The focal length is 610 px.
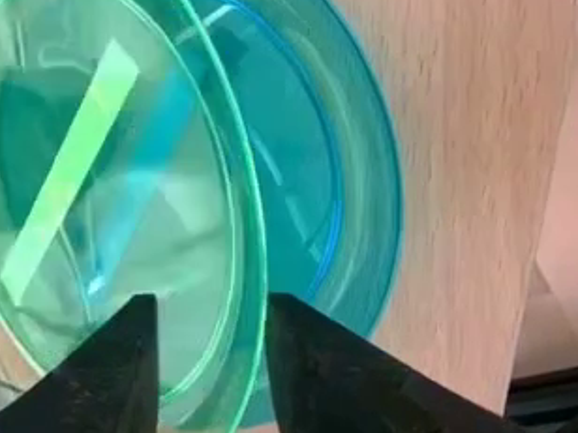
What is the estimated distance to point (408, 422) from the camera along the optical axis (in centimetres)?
6.6

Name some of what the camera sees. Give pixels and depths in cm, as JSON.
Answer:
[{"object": "blue plate", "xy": [325, 190], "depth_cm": 15.8}]

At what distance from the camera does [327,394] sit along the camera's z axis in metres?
0.080

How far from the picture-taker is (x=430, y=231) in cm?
16.1

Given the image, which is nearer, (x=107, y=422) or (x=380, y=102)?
(x=107, y=422)

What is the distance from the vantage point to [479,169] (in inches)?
6.02

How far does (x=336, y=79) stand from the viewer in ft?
0.507

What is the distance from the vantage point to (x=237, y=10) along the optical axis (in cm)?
15.2

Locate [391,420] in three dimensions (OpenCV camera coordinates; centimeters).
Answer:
(1.0, 2.1, 6.6)

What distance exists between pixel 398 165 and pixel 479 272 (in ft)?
0.106

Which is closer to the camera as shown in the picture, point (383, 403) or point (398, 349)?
point (383, 403)

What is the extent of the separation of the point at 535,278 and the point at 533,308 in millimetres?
15

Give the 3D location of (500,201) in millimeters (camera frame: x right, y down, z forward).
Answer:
(47, -4, 154)

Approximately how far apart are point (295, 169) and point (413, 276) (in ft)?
0.138

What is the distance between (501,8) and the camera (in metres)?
0.141

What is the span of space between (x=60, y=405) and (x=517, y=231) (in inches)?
4.76

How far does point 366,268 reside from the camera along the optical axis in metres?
0.163

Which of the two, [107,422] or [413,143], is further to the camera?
[413,143]
